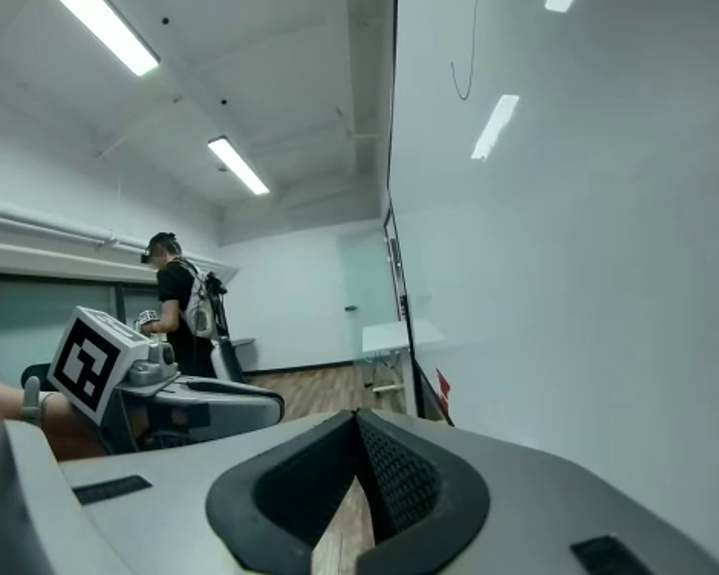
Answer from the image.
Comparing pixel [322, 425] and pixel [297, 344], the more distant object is pixel [297, 344].
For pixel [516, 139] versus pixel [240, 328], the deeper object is pixel [240, 328].
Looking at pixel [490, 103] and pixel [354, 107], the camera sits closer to pixel [490, 103].
